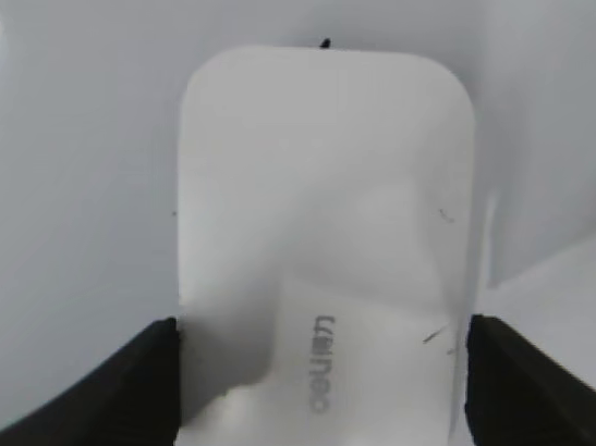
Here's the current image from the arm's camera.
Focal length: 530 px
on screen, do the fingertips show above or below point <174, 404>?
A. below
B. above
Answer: B
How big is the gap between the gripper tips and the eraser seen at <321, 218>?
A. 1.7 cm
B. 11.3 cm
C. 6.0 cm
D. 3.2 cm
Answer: D
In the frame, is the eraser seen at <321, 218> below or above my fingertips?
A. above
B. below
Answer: A
